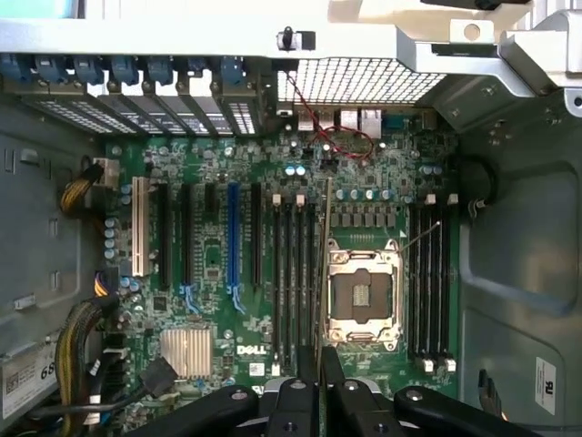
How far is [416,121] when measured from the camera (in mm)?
325

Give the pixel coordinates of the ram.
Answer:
[326,265]

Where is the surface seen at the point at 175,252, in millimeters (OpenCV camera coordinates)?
(-105, 27, 325)

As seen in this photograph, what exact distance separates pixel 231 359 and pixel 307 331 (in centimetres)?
7.4

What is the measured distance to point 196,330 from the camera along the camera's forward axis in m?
0.322

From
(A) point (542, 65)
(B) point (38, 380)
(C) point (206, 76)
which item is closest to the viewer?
(A) point (542, 65)

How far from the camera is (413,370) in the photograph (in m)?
0.332

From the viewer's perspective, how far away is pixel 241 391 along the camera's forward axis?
10.1 centimetres

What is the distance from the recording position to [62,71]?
201 millimetres

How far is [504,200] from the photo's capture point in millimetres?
273

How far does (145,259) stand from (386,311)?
8.74 inches

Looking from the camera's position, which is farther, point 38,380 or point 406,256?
point 406,256

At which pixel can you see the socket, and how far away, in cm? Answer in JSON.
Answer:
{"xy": [362, 296], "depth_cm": 32.9}

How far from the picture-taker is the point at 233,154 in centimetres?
32.6

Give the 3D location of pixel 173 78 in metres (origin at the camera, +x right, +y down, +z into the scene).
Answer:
(-0.070, -0.086, 0.211)

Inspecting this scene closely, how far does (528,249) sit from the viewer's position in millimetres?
246

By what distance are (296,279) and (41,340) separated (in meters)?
0.200

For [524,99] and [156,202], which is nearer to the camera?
[524,99]

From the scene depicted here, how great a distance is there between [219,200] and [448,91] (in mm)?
205
